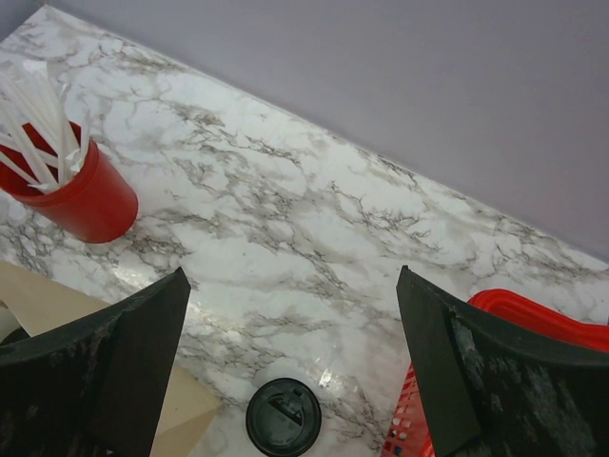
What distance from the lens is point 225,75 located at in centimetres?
65.2

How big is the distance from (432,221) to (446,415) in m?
0.521

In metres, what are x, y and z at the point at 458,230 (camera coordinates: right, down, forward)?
(0.238, 0.001, 0.586)

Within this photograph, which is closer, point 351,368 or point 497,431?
point 497,431

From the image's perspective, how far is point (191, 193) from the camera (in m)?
0.580

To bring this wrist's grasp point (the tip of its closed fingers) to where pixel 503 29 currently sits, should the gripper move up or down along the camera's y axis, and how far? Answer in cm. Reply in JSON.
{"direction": "up", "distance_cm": 22.3}

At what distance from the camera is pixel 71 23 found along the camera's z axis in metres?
0.687

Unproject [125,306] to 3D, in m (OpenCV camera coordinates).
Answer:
(-0.052, 0.021, 0.106)

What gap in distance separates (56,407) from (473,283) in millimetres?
571

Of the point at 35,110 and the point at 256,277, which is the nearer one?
the point at 35,110

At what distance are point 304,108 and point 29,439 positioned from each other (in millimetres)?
612

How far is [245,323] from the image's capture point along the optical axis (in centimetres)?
51.6

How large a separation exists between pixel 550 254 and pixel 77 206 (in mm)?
675

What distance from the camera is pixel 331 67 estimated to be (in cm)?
52.4

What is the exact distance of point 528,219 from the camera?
1.940ft

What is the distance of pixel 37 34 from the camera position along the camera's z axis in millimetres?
673

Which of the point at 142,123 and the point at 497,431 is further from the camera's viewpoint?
the point at 142,123

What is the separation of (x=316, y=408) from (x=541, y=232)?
446mm

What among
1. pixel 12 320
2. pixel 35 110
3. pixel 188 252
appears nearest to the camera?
pixel 12 320

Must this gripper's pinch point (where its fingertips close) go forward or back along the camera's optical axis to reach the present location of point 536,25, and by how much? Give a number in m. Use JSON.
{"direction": "forward", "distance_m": 0.207}

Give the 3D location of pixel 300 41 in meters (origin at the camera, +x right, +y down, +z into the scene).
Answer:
(-0.009, -0.260, 0.511)

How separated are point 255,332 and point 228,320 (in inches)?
1.61

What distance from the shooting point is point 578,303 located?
1.824 ft

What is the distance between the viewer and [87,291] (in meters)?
0.517

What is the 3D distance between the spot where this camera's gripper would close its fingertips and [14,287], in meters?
0.281

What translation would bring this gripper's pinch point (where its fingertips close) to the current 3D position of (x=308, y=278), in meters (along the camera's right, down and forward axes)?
(0.008, 0.050, 0.395)

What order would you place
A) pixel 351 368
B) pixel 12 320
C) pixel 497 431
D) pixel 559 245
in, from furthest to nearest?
1. pixel 559 245
2. pixel 351 368
3. pixel 12 320
4. pixel 497 431
